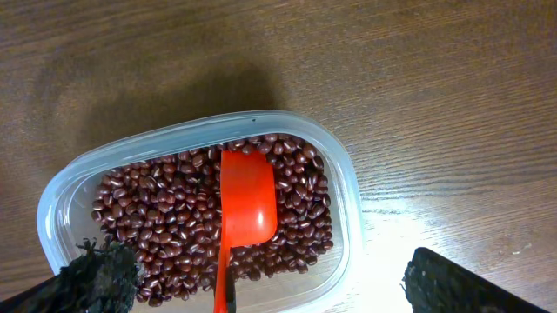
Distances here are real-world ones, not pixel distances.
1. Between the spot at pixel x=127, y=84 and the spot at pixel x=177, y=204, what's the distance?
Estimated: 9 cm.
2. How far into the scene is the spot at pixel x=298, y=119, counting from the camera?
That's 13 cm.
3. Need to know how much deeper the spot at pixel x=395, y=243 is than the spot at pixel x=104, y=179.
By about 8 cm.
